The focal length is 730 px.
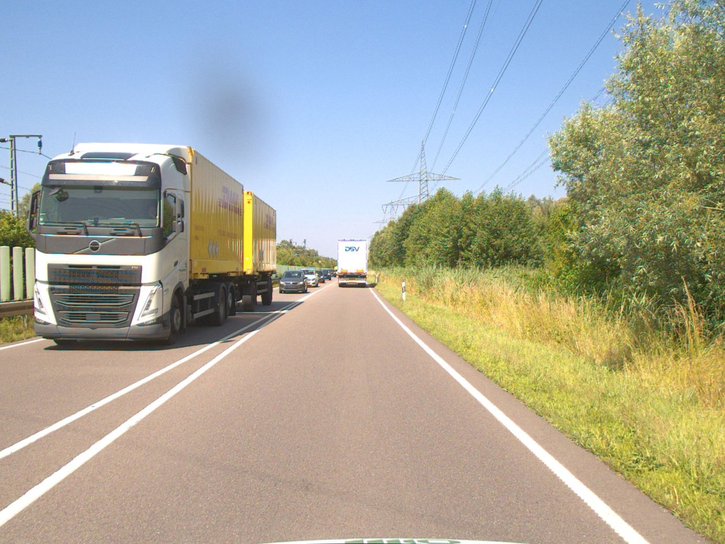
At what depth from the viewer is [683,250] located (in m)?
9.12

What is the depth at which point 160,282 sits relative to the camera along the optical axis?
14.5 metres

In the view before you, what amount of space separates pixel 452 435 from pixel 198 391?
12.3ft

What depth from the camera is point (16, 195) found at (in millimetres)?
37734

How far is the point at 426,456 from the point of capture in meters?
6.07

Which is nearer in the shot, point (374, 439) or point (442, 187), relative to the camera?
point (374, 439)

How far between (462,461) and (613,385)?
368 cm

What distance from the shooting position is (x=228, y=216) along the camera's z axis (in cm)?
2035

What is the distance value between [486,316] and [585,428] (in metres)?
14.5

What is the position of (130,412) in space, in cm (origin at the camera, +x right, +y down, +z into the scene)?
(-250, 144, 789)

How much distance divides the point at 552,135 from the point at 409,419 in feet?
45.8

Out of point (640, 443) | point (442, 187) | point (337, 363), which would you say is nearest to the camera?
point (640, 443)

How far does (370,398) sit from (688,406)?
11.7ft

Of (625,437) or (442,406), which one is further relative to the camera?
(442,406)

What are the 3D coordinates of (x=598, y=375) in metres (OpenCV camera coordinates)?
(3.19, 1.33, 9.89)

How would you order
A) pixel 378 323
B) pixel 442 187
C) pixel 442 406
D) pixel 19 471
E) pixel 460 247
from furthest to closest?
pixel 442 187 → pixel 460 247 → pixel 378 323 → pixel 442 406 → pixel 19 471

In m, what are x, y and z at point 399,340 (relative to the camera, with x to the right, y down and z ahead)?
(0.81, 1.44, 16.06)

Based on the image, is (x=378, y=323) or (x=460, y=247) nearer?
(x=378, y=323)

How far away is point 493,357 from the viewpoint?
12174mm

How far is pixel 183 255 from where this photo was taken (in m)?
15.2

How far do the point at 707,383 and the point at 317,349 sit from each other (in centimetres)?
727

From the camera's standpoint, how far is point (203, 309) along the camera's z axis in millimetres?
20042

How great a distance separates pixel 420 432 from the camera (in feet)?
22.9
